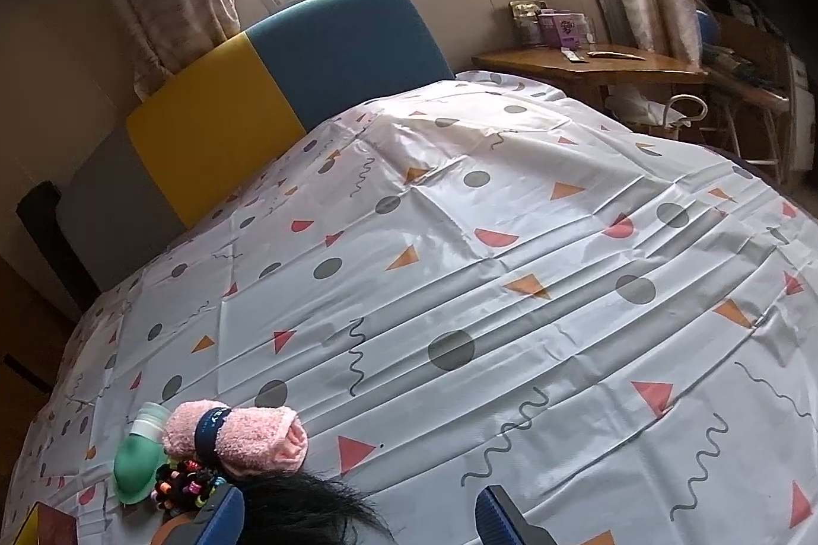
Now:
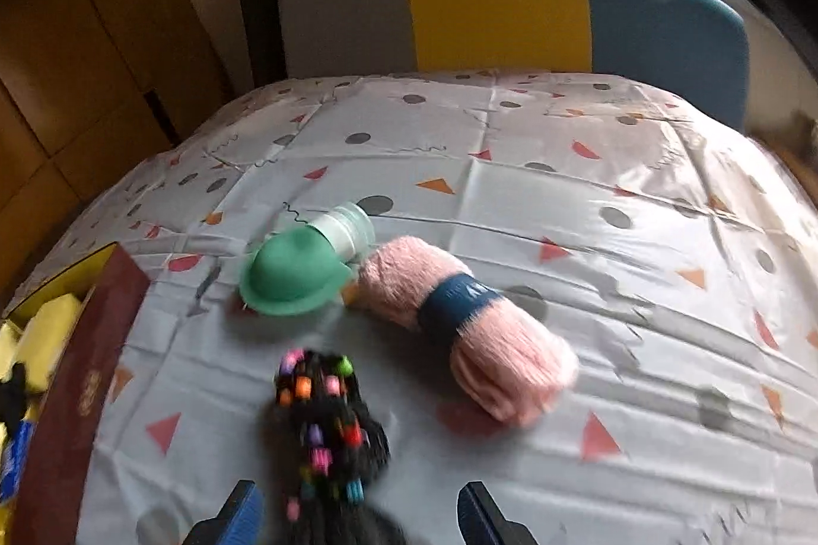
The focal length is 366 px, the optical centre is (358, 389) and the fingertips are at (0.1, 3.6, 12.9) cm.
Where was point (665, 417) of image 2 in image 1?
[405, 393]
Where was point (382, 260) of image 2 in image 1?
[168, 432]
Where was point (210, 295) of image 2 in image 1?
[108, 509]
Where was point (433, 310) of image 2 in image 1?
[200, 445]
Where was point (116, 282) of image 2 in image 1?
[54, 530]
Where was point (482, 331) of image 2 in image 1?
[223, 441]
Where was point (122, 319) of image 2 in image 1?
out of view
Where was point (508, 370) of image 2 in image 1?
[244, 455]
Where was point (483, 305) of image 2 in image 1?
[220, 424]
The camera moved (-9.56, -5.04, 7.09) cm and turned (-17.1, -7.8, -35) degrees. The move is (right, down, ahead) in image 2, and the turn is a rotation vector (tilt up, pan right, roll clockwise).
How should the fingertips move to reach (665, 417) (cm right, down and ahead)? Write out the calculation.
In image 1: (405, 393)
Lens distortion: too large to triangulate
Estimated depth ~ 14.5 cm
Right of the camera ~ 16.6 cm
Down from the camera ~ 1.5 cm
From the fingertips = (right, down, depth) - fingertips = (16.6, 1.5, 14.5) - (0.1, 3.6, 12.9) = (16.5, -2.1, 1.6) cm
Would closing now pinch that exact spot? no
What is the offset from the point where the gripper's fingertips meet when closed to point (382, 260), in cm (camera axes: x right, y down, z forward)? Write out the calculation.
In image 1: (168, 432)
Lens distortion: too large to triangulate
Estimated depth ~ 18.6 cm
Right of the camera ~ 1.3 cm
Down from the camera ~ -6.9 cm
From the fingertips = (right, down, depth) - fingertips = (1.3, -6.9, 18.6) - (0.1, 3.6, 12.9) = (1.2, -10.5, 5.7) cm
Would closing now pinch that exact spot? no
